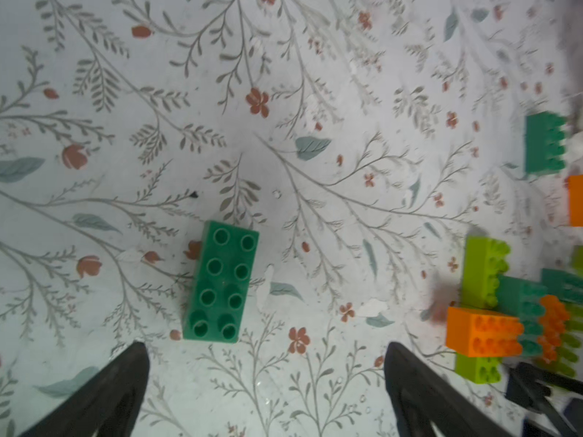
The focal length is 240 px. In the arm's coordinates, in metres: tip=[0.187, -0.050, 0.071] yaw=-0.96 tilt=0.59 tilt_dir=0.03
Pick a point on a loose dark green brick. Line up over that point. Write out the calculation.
Loose dark green brick: at (222, 282)
Spot straight below the gripper: (241, 312)
Gap right in the image: about -0.011 m
Gap up in the image: about 0.016 m
Image right, in the arm's axes = (cos(yaw), sin(yaw)) = (cos(-0.96), sin(-0.96)) = (0.574, -0.819)
Image up, in the arm's axes = (-sin(yaw), cos(yaw)) = (0.819, 0.574)
Move = gap right * image right + gap up * image up = -0.011 * (0.574, -0.819) + 0.016 * (0.819, 0.574) = (0.007, 0.018) m
Target = tip + move = (0.187, -0.050) + (0.007, 0.018) = (0.194, -0.032) m
Length of the move = sqrt(0.007^2 + 0.018^2) = 0.019 m
Already lined up (within 0.02 m)? 0.019 < 0.02, so yes
